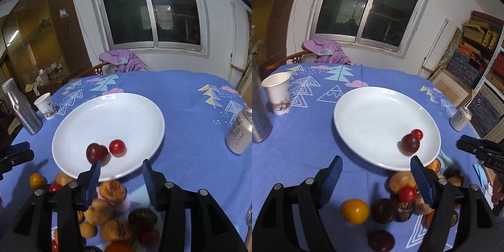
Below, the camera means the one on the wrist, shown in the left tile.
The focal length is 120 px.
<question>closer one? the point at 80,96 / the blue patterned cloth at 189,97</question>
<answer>The blue patterned cloth at 189,97.</answer>
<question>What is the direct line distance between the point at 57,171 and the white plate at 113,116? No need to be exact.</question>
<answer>Roughly 199 millimetres.</answer>
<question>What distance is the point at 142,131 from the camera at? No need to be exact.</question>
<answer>Roughly 261 millimetres.</answer>
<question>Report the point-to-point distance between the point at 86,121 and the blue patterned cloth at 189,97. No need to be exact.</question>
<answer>Roughly 321 millimetres.</answer>
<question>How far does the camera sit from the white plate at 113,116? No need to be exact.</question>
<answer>Roughly 315 millimetres.</answer>
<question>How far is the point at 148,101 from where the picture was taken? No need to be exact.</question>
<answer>Roughly 289 millimetres.</answer>
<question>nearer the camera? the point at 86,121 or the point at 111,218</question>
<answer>The point at 111,218.</answer>
